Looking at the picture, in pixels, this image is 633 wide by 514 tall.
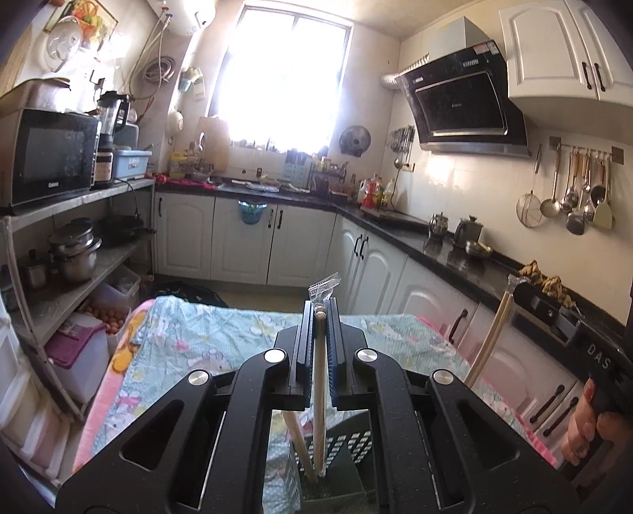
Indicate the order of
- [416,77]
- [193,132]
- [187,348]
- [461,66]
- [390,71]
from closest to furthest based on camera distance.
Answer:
[187,348], [461,66], [416,77], [193,132], [390,71]

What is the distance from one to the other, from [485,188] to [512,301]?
128.0cm

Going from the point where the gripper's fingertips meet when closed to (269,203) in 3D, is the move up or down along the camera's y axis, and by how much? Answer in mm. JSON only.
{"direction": "up", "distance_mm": 345}

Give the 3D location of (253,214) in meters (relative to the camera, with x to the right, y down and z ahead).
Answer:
(-0.387, -0.229, 1.453)

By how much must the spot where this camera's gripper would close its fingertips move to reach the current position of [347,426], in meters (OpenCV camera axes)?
(0.032, 0.139, 0.064)

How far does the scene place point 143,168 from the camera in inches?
45.11

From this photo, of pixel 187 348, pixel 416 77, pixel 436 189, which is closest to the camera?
pixel 187 348

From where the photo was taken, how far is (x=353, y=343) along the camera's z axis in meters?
0.087

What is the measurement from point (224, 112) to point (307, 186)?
1017 mm

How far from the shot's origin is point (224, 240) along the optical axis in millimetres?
1534

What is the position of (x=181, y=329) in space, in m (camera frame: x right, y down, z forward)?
(-0.281, 0.162, 0.437)

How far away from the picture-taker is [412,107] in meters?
1.418

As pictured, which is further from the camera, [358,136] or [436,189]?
[358,136]

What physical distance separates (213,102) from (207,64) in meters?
0.394

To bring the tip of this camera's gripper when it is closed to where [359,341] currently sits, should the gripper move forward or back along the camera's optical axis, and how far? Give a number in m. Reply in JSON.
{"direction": "back", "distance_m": 0.042}

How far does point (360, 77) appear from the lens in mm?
1870

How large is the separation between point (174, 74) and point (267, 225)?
1404 millimetres

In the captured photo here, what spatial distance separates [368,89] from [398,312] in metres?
2.052

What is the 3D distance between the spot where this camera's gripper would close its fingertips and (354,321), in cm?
52.7

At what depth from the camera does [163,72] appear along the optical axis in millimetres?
1110

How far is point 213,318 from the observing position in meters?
0.515

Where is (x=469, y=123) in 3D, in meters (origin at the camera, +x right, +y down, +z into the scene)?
(0.854, -0.715, 1.022)

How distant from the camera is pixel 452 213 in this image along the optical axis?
1344 millimetres

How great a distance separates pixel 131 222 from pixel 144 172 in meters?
0.318

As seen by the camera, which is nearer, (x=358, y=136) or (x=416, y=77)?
(x=416, y=77)

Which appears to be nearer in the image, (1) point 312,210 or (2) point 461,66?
(2) point 461,66

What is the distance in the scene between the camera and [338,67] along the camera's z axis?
1859mm
